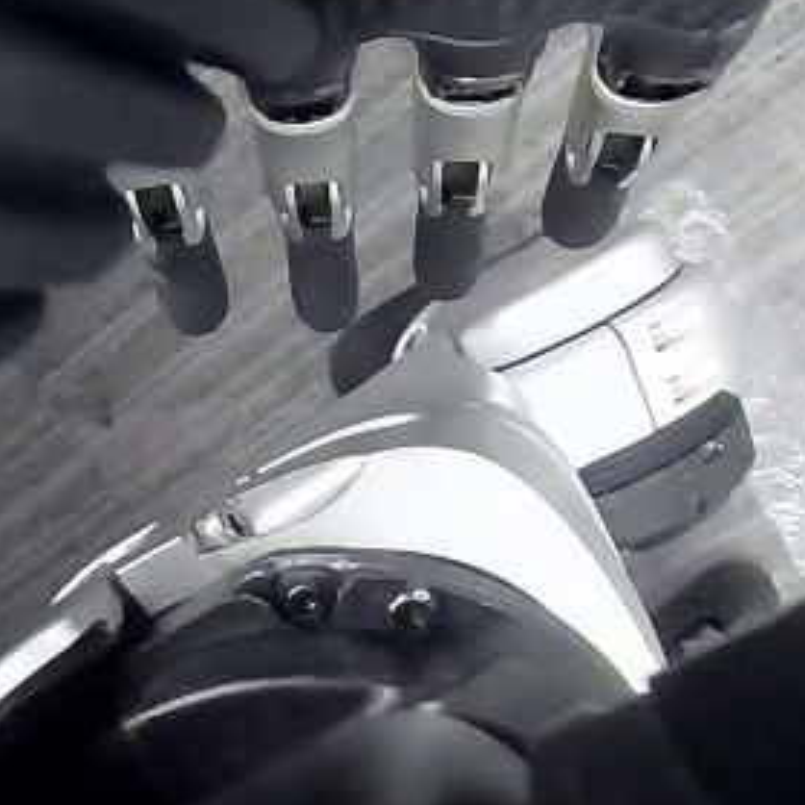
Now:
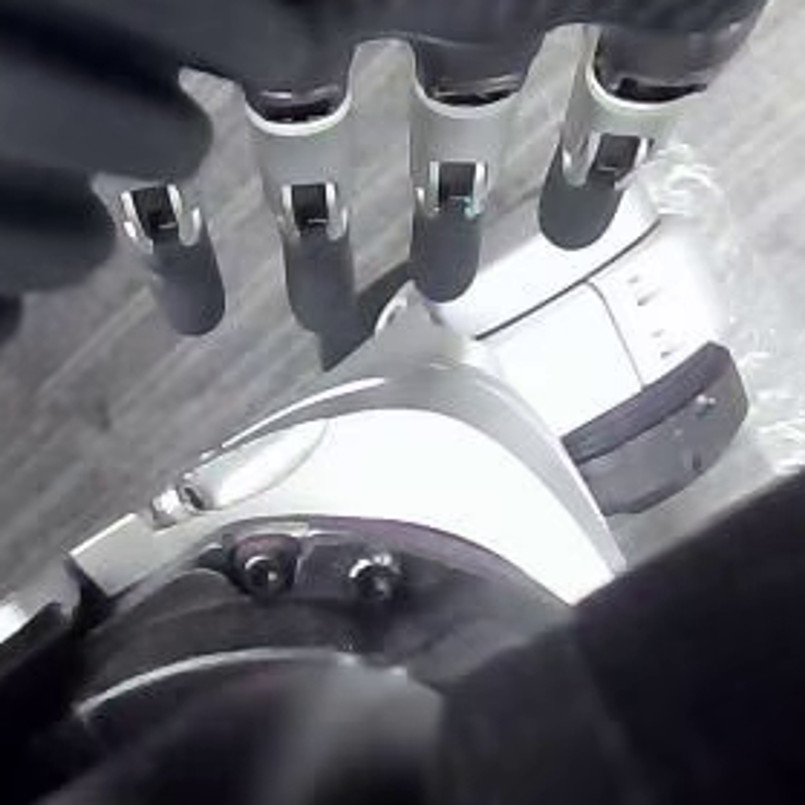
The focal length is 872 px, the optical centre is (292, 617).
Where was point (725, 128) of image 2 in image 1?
[740, 177]
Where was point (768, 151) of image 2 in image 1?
[780, 203]
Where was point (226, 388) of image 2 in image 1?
[233, 393]
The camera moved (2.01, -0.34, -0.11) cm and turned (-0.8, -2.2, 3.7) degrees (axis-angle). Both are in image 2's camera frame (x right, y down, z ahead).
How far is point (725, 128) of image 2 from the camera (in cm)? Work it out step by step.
Match in image 1: (740, 177)
Lens distortion: small
Corrected for the turn = (740, 177) rotated by (0.8, 2.2, -3.7) degrees = (756, 122)
Shift in x = 756 − 725 = 31 px
Pixels from centre = 756 − 292 = 464 px
Depth = (focal length × move right − pixels from centre × move ahead) / shift = (872 × 2.01 − 464 × (-0.11)) / 31 = (1752.72 − (-51.04)) / 31 = 1803.76 / 31 = 58.2 cm
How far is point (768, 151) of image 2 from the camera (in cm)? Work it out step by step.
Match in image 1: (780, 203)
Lens distortion: small
Corrected for the turn = (780, 203) rotated by (0.8, 2.2, -3.7) degrees = (799, 146)
Shift in x = 799 − 768 = 31 px
Pixels from centre = 799 − 292 = 507 px
Depth = (focal length × move right − pixels from centre × move ahead) / shift = (872 × 2.01 − 507 × (-0.11)) / 31 = (1752.72 − (-55.77)) / 31 = 1808.49 / 31 = 58.3 cm
